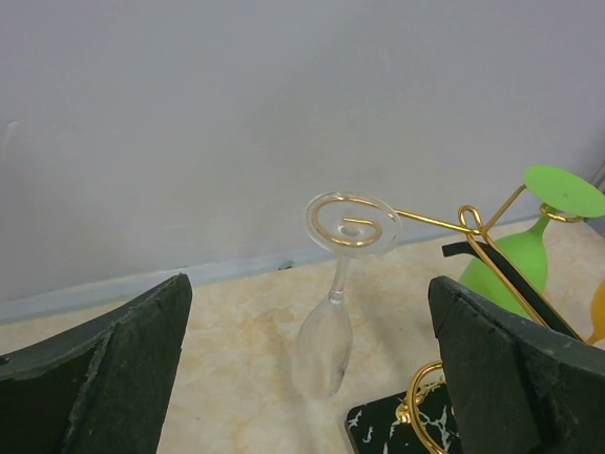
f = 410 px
Q1. How far off is point x=325, y=436 from point x=548, y=129? [centimeters] Leave out the unit.
A1. 59.3

Q2. What's the depth of point x=166, y=161 in this frame? [centimeters] Leave out the unit.
A2. 48.7

Q3. Checking: how far is point x=483, y=306 from my camera right now? [centimeters] Leave out the unit.
A3. 10.9

Q4. What is the depth value of point x=548, y=129? [centimeters] Leave out the unit.
A4. 67.2

Q5. How much deeper does point x=397, y=146 sit in the image than point x=475, y=425? [centimeters] Leave out the unit.
A5. 48.4

Q6. Let me know the depth of point x=325, y=436. [centimeters] Leave out the unit.
A6. 45.8

Q7. How far does the camera sit from point x=160, y=106? [centimeters] Leave out the unit.
A7. 44.1

